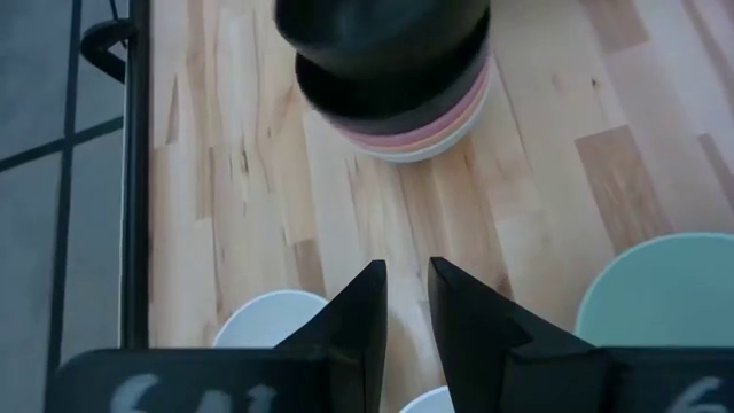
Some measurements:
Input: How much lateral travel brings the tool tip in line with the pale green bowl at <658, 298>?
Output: right 190mm
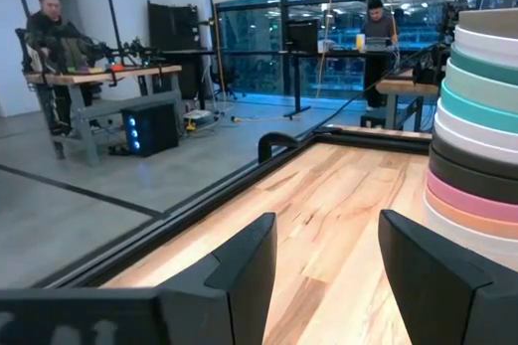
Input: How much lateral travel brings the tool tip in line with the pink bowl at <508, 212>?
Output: right 175mm
